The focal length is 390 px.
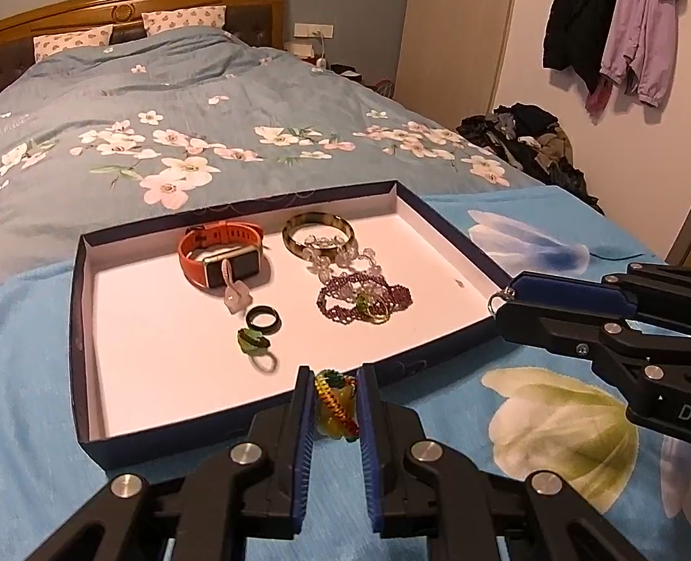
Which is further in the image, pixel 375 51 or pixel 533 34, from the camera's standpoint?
pixel 375 51

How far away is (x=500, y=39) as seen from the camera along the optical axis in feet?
5.37

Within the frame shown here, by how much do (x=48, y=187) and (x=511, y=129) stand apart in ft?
5.45

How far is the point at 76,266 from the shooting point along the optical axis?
23.2 centimetres

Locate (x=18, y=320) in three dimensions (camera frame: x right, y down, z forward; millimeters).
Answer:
(-242, 30, 216)

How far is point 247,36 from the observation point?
1.78m

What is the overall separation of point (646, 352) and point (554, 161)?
1.65 m

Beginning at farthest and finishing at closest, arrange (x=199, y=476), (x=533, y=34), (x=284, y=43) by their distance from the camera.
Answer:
(x=284, y=43), (x=533, y=34), (x=199, y=476)

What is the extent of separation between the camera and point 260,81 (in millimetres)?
1211

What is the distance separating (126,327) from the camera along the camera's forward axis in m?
0.23

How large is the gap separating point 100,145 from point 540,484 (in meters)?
0.73

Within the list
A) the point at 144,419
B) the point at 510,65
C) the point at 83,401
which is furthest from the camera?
the point at 510,65

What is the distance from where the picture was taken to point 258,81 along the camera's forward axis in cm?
114.6

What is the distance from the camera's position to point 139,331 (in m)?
0.23

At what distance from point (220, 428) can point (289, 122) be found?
859 mm

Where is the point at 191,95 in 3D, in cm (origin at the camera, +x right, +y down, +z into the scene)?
(-45.5, -54.9, 101.1)

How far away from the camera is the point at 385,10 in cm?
213.2

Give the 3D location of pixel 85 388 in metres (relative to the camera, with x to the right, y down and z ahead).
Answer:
(-0.140, 0.059, 0.172)

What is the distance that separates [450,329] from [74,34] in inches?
84.24

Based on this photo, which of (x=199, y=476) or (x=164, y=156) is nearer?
(x=199, y=476)

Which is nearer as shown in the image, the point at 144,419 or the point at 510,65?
the point at 144,419

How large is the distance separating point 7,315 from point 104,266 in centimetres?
9.5

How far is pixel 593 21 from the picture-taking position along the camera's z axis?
1.05 metres
